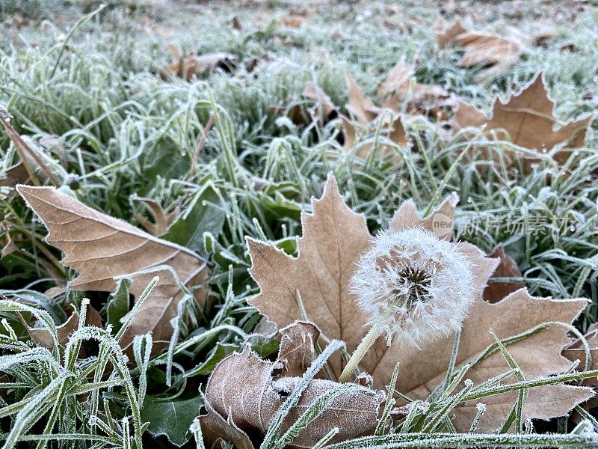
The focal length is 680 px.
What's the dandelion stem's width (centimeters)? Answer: Around 0.3 cm, I'd say.
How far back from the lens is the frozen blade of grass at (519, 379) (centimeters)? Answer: Roughly 23.2 cm from the viewpoint.
